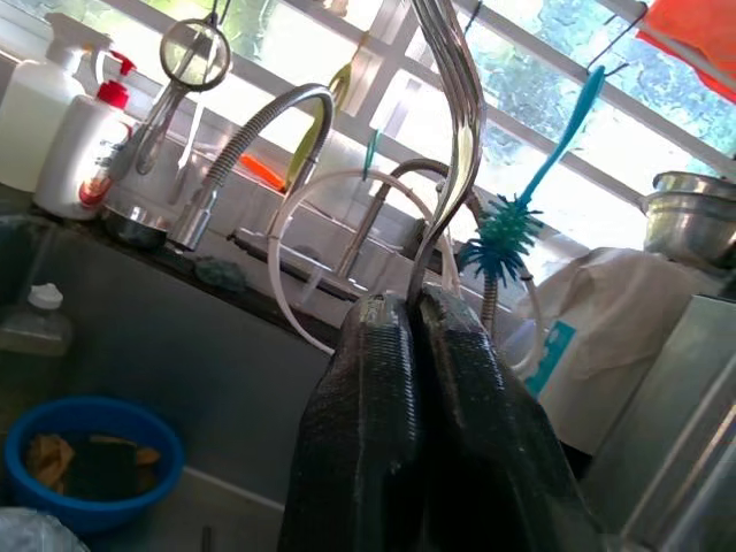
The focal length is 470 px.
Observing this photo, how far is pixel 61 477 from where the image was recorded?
1.485 feet

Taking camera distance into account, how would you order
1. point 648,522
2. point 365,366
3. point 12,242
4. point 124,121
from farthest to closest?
1. point 124,121
2. point 12,242
3. point 648,522
4. point 365,366

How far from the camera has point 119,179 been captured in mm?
548

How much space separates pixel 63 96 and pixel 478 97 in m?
0.570

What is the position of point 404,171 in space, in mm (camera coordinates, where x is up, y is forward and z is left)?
(125, 552, -38)

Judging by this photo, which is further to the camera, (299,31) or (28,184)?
(299,31)

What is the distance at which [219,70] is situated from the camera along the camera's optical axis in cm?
55.1

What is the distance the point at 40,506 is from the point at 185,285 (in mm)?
244

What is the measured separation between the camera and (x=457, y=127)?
0.089 m

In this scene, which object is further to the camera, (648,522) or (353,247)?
(353,247)

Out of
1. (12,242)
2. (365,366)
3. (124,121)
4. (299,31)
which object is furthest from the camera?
(299,31)

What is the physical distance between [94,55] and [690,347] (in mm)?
683

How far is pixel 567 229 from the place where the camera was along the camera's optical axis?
0.666 meters

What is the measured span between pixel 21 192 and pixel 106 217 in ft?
0.301

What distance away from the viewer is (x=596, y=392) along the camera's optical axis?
0.497 m

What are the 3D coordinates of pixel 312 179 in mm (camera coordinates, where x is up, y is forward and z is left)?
(115, 550, 73)

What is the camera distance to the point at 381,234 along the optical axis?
652 mm

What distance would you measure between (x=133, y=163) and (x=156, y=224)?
0.076m

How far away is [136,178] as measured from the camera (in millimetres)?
555

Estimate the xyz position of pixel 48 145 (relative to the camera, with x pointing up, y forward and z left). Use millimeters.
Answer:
(143, 499, 357)

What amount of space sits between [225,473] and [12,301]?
0.311m

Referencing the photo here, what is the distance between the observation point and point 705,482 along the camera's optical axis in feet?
1.169

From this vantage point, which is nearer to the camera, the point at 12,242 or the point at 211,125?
the point at 12,242
